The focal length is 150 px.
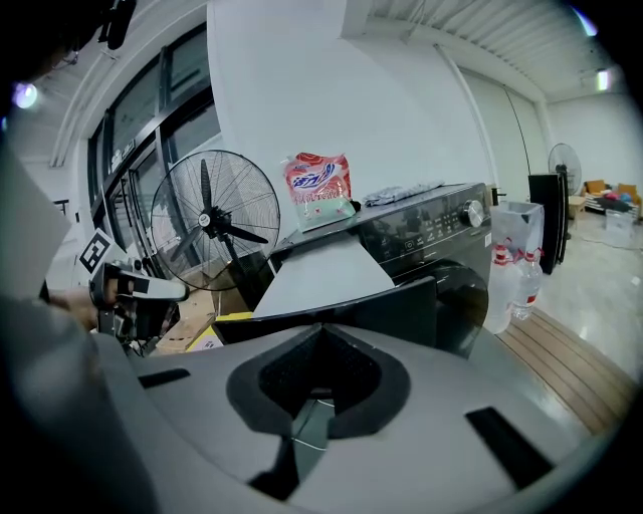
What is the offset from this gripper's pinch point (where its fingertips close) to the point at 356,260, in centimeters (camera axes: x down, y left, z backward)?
(-4.1, -6.1, -13.2)

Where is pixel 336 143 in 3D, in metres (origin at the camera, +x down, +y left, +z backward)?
(-0.759, -0.094, -0.908)

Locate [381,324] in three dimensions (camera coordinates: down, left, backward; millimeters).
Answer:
(57, -47, -110)

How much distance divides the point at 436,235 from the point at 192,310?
159.0 cm

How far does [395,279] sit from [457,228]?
0.20 m

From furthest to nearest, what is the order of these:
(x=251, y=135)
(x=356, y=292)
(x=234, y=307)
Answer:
(x=234, y=307), (x=251, y=135), (x=356, y=292)

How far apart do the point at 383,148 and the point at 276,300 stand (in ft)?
3.93

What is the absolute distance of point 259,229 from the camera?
0.83 meters

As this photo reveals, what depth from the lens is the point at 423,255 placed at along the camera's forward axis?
0.976 ft

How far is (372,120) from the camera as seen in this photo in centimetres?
86.1

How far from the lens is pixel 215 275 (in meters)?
1.09

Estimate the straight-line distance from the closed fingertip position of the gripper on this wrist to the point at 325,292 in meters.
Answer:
0.07

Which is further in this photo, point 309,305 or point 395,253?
point 395,253

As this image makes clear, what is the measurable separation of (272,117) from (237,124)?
0.911 feet

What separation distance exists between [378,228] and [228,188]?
2.885 feet

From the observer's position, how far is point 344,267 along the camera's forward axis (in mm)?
228

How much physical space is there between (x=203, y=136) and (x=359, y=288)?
214.0cm

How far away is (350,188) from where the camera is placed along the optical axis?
43.5 cm

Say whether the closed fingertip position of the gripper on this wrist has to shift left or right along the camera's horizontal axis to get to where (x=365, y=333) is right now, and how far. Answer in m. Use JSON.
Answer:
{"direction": "right", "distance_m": 0.035}

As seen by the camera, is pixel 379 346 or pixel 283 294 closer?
pixel 379 346

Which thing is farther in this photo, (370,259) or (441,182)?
(441,182)

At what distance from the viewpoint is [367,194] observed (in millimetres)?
998

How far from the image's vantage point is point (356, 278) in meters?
0.19

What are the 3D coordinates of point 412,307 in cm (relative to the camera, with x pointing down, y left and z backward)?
(4.4, -7.2, -10.7)

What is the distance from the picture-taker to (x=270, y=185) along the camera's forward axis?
769mm

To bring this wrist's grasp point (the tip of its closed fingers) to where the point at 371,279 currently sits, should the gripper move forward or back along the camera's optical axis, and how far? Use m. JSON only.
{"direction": "forward", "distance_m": 0.071}

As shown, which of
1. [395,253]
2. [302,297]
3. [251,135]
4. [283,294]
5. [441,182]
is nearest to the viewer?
[302,297]
